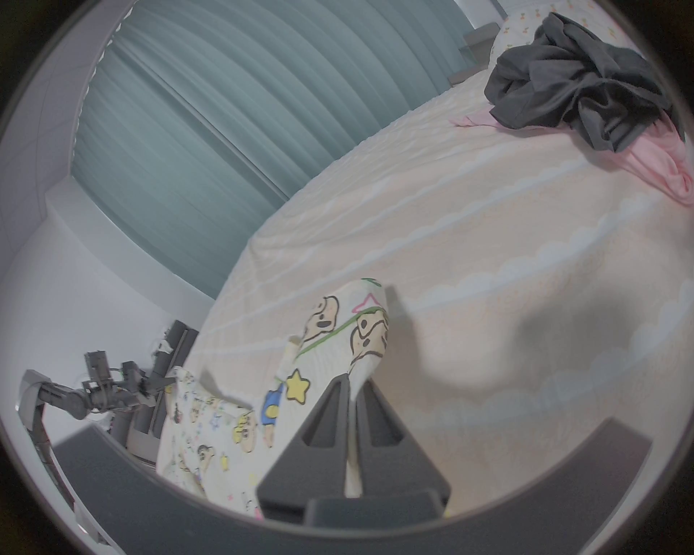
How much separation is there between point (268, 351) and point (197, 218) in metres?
1.710

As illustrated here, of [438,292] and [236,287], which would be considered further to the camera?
[236,287]

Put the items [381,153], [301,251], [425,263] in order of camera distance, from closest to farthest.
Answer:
[425,263] < [301,251] < [381,153]

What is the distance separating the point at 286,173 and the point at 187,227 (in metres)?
1.098

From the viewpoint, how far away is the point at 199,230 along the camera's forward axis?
4.545 feet

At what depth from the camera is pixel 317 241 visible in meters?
0.331

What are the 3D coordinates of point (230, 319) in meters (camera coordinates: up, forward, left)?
(-0.110, 0.436, 0.302)

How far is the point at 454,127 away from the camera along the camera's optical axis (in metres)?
0.262

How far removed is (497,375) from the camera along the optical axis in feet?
0.239

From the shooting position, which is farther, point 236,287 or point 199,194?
point 199,194

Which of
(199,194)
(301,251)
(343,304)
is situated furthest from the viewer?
(199,194)

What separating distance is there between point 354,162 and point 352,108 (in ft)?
2.115

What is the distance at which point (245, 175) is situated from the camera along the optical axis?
1.097 m

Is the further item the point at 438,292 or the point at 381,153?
the point at 381,153

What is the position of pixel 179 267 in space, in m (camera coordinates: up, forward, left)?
(0.110, 1.613, 1.812)

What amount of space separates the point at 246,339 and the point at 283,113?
1206 millimetres

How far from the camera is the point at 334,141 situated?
0.972 metres

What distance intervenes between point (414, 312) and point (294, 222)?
50.7 centimetres

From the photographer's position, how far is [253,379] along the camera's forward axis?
8.40 inches

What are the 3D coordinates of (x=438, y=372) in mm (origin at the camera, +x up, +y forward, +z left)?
(-55, 94, -53)

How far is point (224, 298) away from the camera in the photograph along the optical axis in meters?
0.666

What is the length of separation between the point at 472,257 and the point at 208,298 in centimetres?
247.6

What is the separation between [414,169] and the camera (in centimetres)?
25.2
